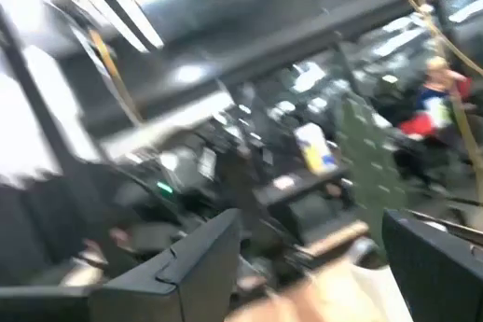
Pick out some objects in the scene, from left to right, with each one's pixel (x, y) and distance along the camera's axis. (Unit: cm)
- yellow cable: [131, 111]; 299.0 cm
- black desk: [278, 202]; 126.8 cm
- white yellow bottle: [318, 157]; 141.4 cm
- green cactus: [378, 185]; 39.9 cm

